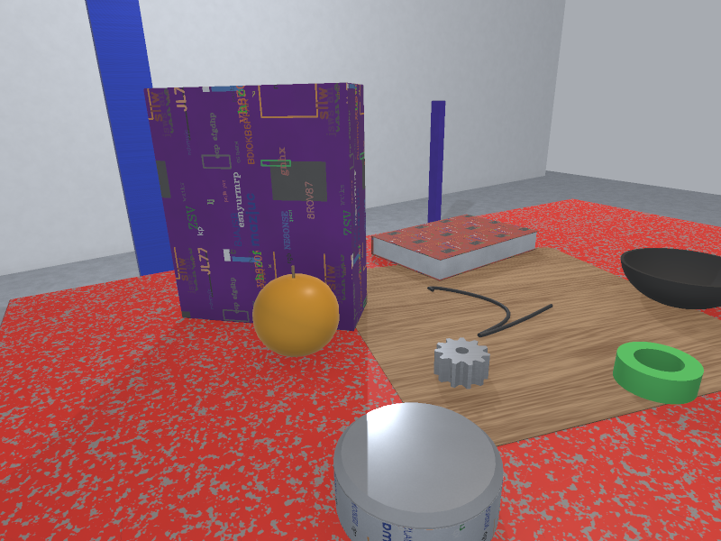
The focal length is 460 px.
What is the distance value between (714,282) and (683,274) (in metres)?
0.029

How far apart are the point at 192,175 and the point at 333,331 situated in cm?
18.5

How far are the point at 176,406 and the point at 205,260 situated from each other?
150mm

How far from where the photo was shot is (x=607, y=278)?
1.775ft

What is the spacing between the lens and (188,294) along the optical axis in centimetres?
45.2

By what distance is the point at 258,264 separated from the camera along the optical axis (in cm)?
42.5

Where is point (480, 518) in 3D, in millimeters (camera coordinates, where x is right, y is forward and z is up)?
(53, 205, -109)

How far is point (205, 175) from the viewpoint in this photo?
405 mm

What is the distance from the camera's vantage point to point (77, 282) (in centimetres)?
241.1

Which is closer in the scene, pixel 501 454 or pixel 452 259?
pixel 501 454

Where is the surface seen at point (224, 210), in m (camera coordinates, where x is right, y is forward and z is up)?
(-0.121, 0.413, 0.053)

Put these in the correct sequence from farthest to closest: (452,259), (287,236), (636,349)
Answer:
1. (452,259)
2. (287,236)
3. (636,349)

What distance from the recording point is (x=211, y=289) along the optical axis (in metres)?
0.445

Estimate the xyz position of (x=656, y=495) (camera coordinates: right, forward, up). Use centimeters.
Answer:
(15.9, 24.9, -12.1)

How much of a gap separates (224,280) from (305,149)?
14.9cm

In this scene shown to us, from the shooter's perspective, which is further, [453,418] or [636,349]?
[636,349]

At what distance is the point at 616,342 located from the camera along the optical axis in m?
0.401

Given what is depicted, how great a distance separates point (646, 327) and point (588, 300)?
0.067 meters

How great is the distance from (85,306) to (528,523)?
0.472 m

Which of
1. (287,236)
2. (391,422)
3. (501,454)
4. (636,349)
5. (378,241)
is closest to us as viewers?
(391,422)

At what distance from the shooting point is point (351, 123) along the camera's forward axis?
37.5cm

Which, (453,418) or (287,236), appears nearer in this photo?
(453,418)

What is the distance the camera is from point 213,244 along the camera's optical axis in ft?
1.403
